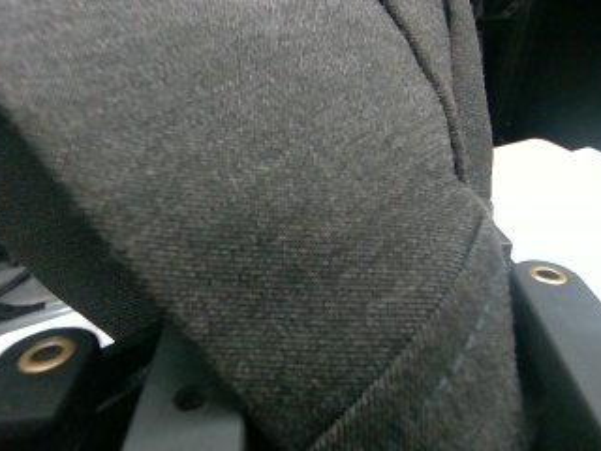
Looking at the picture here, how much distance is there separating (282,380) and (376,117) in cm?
4.2

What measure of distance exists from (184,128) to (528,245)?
51.6 centimetres

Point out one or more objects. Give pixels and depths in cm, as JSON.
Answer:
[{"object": "grey cloth", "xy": [241, 205], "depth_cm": 5.6}]

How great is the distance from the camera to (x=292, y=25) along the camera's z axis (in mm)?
63

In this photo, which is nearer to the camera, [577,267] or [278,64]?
[278,64]

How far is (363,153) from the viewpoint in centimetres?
6.2

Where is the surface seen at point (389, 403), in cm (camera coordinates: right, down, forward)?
(1.2, 2.4, 5.4)

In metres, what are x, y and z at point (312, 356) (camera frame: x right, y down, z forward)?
(0.002, 0.017, 0.055)

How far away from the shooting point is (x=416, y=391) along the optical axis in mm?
55

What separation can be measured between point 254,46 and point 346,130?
0.019m

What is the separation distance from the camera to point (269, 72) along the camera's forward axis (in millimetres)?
61

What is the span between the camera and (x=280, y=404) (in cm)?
5.4

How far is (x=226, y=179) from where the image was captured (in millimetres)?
56

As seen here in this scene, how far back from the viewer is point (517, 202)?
558mm

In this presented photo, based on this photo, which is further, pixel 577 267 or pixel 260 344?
pixel 577 267

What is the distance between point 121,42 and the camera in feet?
0.188
